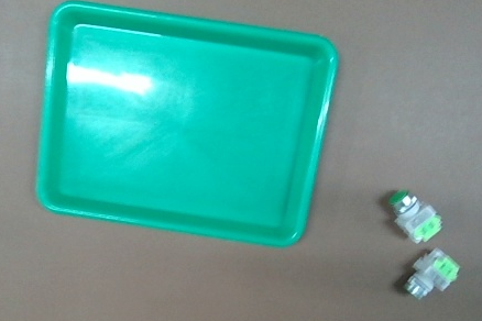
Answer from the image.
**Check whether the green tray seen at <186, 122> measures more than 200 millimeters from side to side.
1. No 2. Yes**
2. Yes

